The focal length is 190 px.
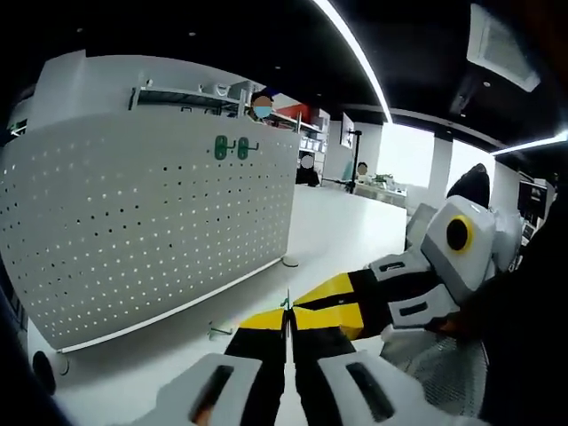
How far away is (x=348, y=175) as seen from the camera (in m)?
2.17

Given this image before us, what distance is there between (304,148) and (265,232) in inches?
150.16

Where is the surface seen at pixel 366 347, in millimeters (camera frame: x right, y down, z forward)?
(158, 248, 279)

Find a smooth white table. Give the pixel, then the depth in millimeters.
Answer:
(337, 231), 853 millimeters

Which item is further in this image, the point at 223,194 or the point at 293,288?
the point at 293,288

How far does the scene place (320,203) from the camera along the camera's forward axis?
133.3cm

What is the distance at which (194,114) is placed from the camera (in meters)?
0.24

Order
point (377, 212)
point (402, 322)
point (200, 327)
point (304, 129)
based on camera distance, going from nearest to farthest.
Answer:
point (402, 322), point (200, 327), point (377, 212), point (304, 129)

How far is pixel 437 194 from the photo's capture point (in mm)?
3976

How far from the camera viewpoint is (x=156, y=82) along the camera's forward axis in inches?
62.00

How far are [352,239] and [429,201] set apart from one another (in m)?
5.08

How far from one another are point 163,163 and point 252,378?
0.29 metres

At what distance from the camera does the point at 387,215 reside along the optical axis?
1.27 metres

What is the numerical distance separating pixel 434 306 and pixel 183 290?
393 millimetres

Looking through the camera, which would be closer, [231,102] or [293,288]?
[293,288]

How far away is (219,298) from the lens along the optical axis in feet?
1.24

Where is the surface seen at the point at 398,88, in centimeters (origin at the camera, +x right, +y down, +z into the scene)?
(227.6, -267.0, 260.0)

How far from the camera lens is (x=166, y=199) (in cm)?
25.0
